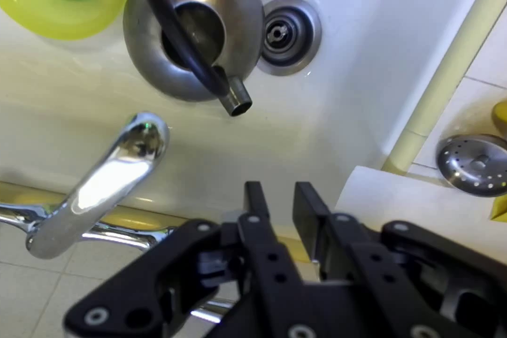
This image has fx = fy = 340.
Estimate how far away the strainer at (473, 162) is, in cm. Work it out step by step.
Actual size ≈ 7.3 cm
Edges: (473, 134), (473, 195)
Size in pixels = 195 − 134 = 61 px
Depth = focal length × actual size ÷ size in pixels = 340 × 7.3 ÷ 61 = 40.7 cm
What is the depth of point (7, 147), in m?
0.462
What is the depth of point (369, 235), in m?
0.124
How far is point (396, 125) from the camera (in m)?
0.427
